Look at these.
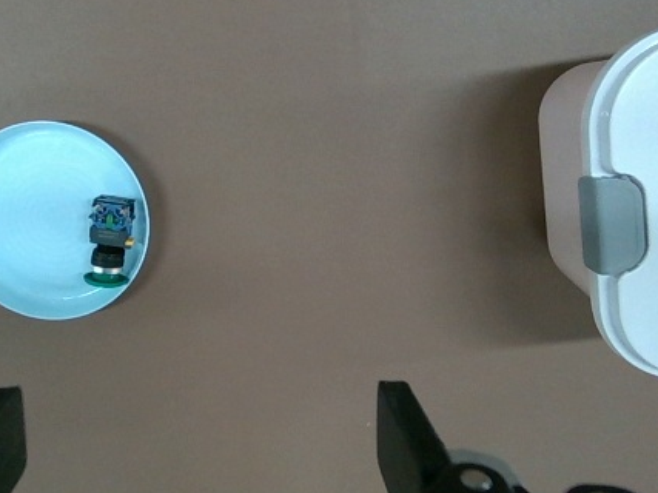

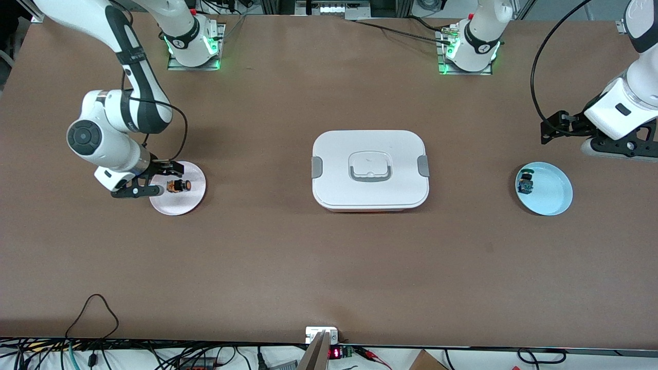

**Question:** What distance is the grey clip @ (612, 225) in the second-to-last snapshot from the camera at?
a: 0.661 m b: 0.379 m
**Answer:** b

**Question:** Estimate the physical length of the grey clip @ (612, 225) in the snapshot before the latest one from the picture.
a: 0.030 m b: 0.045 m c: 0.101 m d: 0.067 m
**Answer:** d

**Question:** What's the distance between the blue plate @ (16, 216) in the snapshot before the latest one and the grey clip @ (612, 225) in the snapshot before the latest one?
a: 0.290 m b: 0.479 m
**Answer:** b

